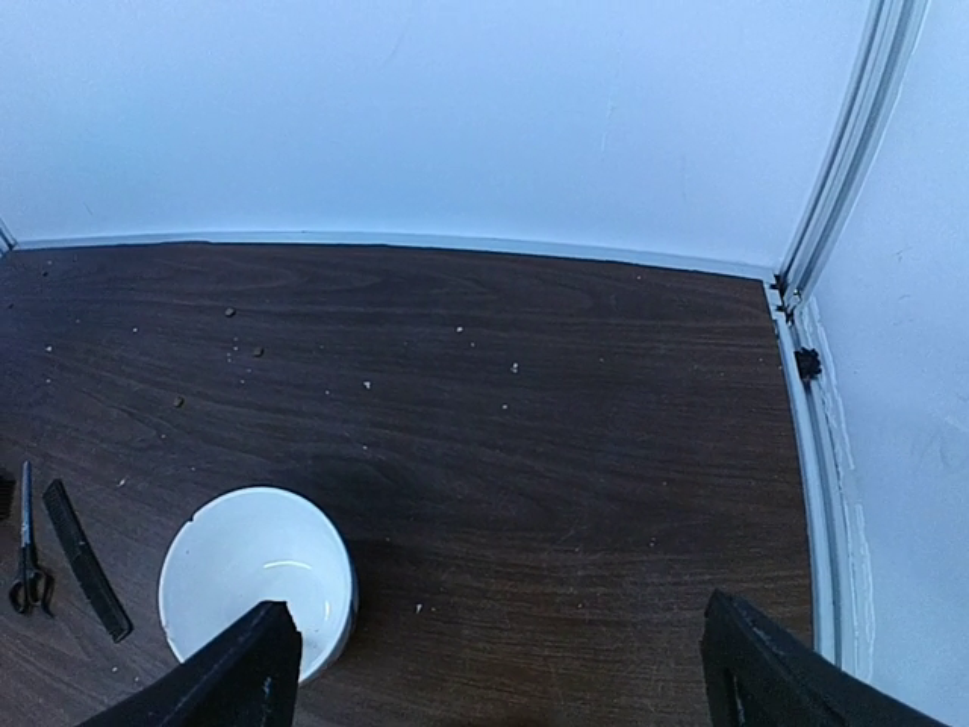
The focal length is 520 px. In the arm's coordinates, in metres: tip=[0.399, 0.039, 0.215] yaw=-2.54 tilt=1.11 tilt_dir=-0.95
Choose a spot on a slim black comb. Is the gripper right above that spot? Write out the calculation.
Slim black comb: pixel (82, 559)
Going straight down, the gripper lands at: (515, 690)
Error right in the image ≈ -0.332 m
Error up in the image ≈ 0.053 m
Image right, in the arm's axes = (cos(yaw), sin(yaw)) = (cos(-2.54), sin(-2.54)) = (-0.824, -0.566)
Image up, in the arm's axes = (-sin(yaw), cos(yaw)) = (0.566, -0.824)
Move = error right * image right + error up * image up = -0.332 * (-0.824, -0.566) + 0.053 * (0.566, -0.824) = (0.304, 0.144) m
New position = tip + move = (0.399, 0.039) + (0.304, 0.144) = (0.703, 0.183) m
Distance to move = sqrt(0.304^2 + 0.144^2) = 0.336 m
Lined up (within 0.02 m)? 0.336 >= 0.02, so no
